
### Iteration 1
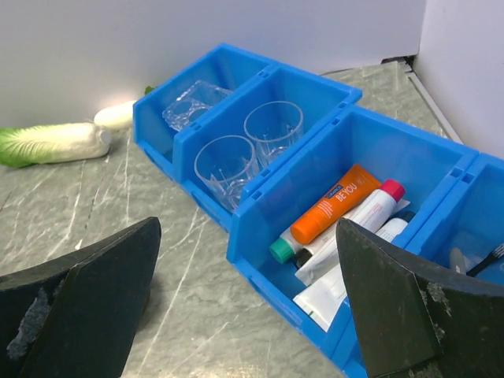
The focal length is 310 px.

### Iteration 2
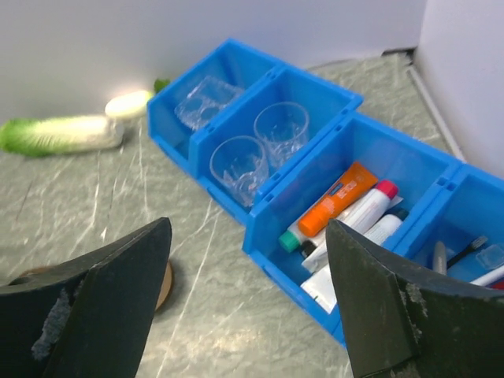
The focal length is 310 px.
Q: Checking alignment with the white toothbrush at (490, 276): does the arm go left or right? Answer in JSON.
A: {"value": "right"}
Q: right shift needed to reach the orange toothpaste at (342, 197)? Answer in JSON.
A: {"value": true}
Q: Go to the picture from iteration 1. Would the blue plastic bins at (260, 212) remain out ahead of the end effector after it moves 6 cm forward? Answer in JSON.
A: {"value": true}
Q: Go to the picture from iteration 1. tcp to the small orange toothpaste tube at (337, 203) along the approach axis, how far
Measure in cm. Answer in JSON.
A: {"value_cm": 15}
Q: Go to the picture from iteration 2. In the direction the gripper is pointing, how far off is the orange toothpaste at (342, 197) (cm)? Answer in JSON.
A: {"value_cm": 19}
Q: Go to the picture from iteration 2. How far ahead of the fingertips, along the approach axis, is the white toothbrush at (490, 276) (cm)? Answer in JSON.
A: {"value_cm": 7}
